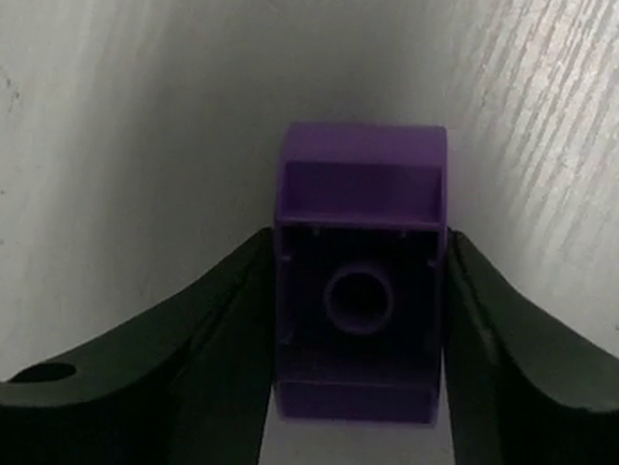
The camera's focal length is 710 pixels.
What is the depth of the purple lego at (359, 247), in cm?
13.7
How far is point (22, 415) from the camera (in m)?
0.044
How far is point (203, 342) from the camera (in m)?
0.088
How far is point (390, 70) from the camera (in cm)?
14.6
